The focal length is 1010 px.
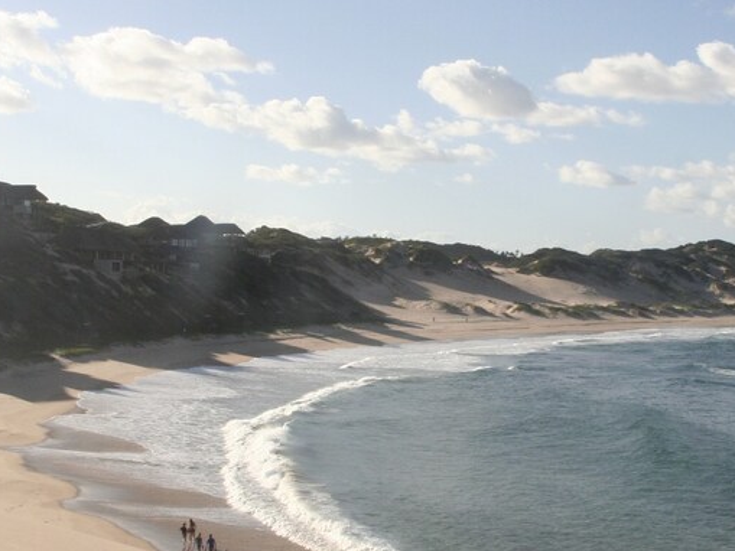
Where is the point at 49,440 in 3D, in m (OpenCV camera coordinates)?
(-10.37, 5.47, 33.84)

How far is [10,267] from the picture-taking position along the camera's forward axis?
6619cm

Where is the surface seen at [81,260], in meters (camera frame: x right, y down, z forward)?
(-20.63, -0.99, 75.30)

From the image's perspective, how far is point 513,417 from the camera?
40720 mm

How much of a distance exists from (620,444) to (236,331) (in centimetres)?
4615

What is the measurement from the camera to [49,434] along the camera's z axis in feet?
115

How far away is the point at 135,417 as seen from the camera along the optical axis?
130 ft

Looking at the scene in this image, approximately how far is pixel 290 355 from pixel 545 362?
1665 centimetres

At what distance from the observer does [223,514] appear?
81.5 feet

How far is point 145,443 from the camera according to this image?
112ft

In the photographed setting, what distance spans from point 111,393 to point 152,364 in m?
11.2

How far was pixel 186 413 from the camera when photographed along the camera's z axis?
135 feet

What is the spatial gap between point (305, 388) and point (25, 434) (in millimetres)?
17332

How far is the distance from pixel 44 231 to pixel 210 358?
26.4m

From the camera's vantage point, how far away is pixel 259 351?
67.8 meters

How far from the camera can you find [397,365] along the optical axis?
203 feet

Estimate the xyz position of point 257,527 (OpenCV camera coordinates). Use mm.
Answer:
(-2530, 5891, 23592)

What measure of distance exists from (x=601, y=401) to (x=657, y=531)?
22.6 meters
